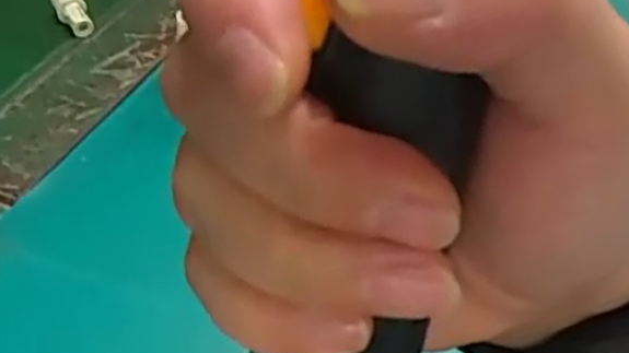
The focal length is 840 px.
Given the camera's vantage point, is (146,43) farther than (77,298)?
Yes

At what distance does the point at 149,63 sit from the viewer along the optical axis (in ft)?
1.664

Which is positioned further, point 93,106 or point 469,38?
point 93,106

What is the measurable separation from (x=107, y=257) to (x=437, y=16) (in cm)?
28.2

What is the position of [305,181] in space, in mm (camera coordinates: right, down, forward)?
(-1, 1, 130)

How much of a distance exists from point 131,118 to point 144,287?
11.9 cm

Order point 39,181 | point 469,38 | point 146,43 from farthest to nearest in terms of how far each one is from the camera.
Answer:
point 146,43 > point 39,181 > point 469,38

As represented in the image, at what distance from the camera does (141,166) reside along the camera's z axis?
0.416 meters

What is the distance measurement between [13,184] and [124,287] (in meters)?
0.084

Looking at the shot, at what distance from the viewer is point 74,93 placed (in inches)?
18.37

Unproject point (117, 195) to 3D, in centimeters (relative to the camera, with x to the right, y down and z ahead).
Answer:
(-9.4, 0.9, 39.7)

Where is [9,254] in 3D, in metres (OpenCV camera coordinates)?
(-0.131, 0.033, 0.354)

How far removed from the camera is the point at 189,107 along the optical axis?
0.140 m

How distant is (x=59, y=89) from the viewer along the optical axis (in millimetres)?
467

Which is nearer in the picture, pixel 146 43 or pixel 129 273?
pixel 129 273

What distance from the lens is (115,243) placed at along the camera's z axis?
0.372 m

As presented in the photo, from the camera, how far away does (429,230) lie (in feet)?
0.432

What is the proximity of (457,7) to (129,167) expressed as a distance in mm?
323

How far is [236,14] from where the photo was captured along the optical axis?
11.6cm

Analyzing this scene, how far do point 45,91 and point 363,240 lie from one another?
0.370 m

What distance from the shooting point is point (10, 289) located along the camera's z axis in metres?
0.345

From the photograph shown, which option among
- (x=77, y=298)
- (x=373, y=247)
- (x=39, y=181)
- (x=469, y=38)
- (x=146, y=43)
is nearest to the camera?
(x=469, y=38)
